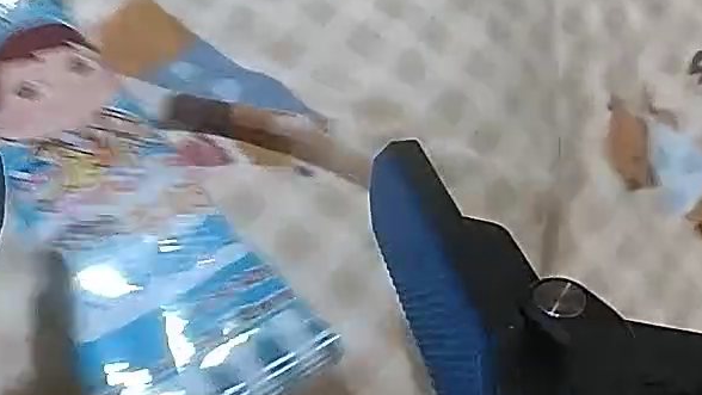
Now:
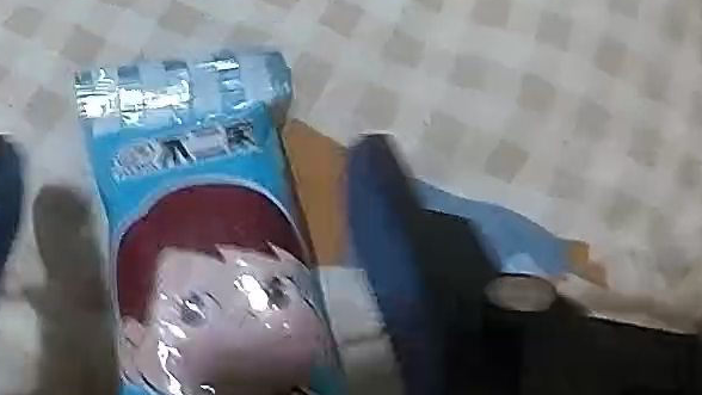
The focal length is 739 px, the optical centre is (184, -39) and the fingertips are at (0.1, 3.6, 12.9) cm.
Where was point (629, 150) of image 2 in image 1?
[395, 69]
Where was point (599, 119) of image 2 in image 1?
[371, 40]
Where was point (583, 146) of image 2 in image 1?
[353, 55]
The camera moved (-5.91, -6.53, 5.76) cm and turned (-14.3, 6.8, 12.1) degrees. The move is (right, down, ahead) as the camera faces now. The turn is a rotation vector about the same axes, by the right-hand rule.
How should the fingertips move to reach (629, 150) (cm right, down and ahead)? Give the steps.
In image 1: (395, 69)
Lens distortion: too large to triangulate
Depth by eye ≈ 12.4 cm
Right of the camera ≈ 8.9 cm
Down from the camera ≈ 3.8 cm
From the fingertips = (right, down, depth) - fingertips = (8.9, 3.8, 12.4) - (0.1, 3.6, 12.9) = (8.8, 0.2, -0.5) cm
Would the fingertips close on that exact spot? no
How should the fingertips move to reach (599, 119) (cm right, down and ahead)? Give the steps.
In image 1: (371, 40)
Lens distortion: too large to triangulate
Depth by eye ≈ 12.8 cm
Right of the camera ≈ 8.3 cm
Down from the camera ≈ 3.2 cm
From the fingertips = (right, down, depth) - fingertips = (8.3, 3.2, 12.8) - (0.1, 3.6, 12.9) = (8.2, -0.4, -0.1) cm
Would the fingertips close on that exact spot? no
